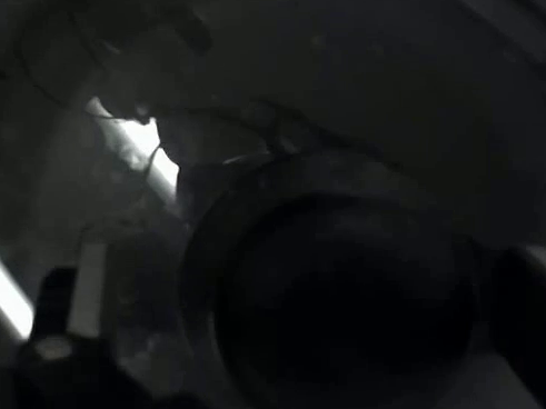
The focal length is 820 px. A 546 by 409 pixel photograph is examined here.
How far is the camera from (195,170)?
0.272 m

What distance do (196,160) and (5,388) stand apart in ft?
0.544

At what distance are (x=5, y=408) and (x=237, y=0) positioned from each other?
7.51 inches

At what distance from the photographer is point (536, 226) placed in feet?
0.931

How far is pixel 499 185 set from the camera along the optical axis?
0.285 m

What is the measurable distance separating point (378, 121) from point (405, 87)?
1.4 cm

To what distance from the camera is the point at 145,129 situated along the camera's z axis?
27.0 cm

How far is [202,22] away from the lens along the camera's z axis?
0.271 m

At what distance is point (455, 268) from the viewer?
168mm

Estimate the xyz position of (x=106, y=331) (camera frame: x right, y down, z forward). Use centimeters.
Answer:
(-2.6, 2.0, 12.4)

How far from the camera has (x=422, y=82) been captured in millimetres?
282

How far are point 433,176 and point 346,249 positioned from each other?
12.5 cm

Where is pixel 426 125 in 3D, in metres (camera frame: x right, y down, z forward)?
(0.050, -0.027, 0.283)

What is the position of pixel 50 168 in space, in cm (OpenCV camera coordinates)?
(-7.4, -1.2, 26.3)

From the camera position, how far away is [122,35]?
26.5 centimetres

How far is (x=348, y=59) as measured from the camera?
0.279 metres

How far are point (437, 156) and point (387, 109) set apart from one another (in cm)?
2.3
